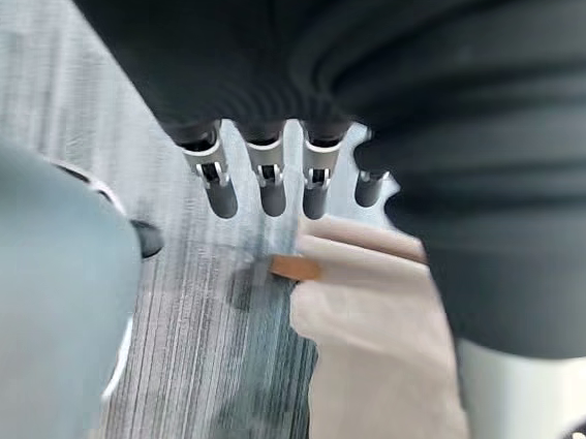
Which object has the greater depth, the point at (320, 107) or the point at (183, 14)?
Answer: the point at (320, 107)
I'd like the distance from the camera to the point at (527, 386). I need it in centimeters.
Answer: 6.5 cm
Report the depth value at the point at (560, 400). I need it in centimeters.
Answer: 6.3 cm
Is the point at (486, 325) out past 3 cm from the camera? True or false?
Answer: true
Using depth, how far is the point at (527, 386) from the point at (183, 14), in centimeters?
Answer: 10.3 cm
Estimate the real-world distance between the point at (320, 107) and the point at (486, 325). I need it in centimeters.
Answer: 6.5 cm
